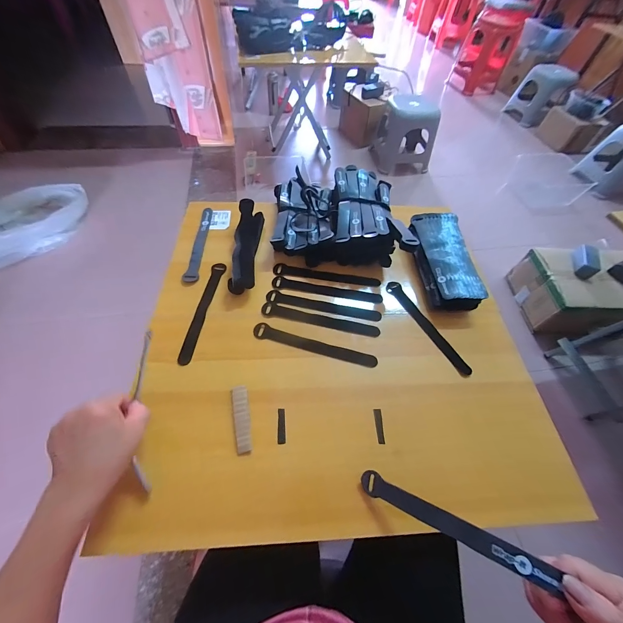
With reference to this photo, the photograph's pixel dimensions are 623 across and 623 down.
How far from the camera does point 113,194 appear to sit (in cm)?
151.2

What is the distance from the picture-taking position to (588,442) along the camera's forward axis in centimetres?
93.2

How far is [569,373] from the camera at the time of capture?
0.942 m

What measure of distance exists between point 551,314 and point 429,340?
0.867 m

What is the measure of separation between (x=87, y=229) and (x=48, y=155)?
0.476 metres

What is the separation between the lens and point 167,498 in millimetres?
326

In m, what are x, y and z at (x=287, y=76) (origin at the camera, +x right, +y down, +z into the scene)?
(-0.146, -1.441, 1.699)

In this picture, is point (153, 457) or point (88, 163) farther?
point (88, 163)

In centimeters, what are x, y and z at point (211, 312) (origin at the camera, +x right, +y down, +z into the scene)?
(-16.4, 0.2, 45.5)

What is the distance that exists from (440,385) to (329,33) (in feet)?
5.255

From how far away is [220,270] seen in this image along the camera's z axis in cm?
50.3

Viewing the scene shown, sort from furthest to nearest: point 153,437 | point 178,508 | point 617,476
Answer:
point 617,476 → point 153,437 → point 178,508

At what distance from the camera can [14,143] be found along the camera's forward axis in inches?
55.26

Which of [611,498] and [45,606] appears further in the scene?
[611,498]

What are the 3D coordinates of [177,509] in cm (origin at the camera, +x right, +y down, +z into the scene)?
(-15.6, 22.9, 32.0)

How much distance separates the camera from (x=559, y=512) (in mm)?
342

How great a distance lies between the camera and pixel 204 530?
1.026 ft

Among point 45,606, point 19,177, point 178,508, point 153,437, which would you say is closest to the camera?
point 45,606

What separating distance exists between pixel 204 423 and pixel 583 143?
8.754ft

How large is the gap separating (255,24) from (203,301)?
4.244 feet

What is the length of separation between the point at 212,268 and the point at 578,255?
1256 millimetres

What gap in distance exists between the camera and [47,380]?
3.301 feet

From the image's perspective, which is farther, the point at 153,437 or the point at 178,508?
the point at 153,437
